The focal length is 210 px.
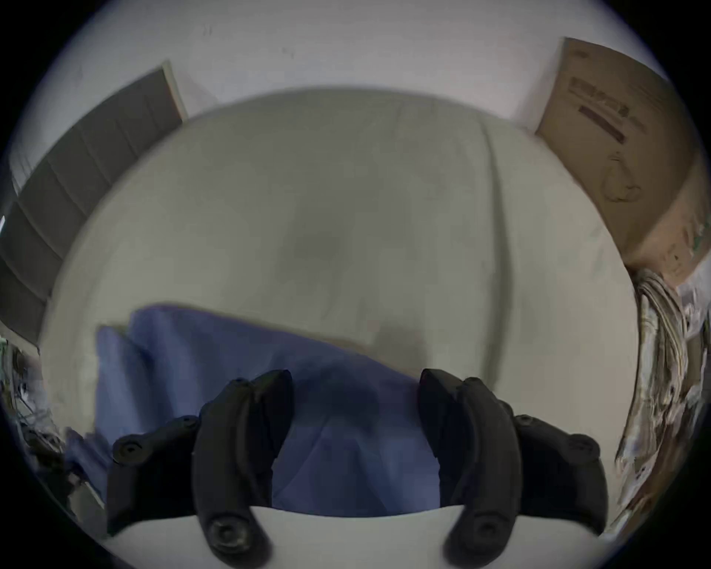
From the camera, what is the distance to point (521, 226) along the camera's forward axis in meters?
0.156

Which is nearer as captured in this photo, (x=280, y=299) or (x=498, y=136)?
(x=280, y=299)

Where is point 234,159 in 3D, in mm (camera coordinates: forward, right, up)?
(205, -152, 156)

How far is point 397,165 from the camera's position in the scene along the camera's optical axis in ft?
0.617

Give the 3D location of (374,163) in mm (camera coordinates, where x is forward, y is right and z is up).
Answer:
(188, 19, 121)

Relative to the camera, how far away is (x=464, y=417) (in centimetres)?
6.0

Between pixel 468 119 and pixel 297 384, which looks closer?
pixel 297 384

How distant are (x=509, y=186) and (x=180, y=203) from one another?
1.243 ft

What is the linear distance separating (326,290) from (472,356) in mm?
97

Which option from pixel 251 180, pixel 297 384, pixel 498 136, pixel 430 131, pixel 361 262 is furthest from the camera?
pixel 498 136

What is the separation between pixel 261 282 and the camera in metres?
0.129

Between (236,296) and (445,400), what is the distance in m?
0.133

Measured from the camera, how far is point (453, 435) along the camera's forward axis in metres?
0.062

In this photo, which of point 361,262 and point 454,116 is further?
point 454,116

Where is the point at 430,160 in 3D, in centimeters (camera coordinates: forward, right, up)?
(19.6, 8.2, 13.7)

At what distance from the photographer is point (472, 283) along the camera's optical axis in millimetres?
129

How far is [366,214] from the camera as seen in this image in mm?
155

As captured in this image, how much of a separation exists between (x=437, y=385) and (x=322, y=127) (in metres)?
0.312

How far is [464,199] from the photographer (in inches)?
6.58

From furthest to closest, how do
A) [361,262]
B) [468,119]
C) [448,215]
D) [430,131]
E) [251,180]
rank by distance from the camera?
[468,119], [430,131], [251,180], [448,215], [361,262]

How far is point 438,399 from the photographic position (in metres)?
0.082

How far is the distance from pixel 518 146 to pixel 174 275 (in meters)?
0.519

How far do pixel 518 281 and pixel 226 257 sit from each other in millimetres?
223
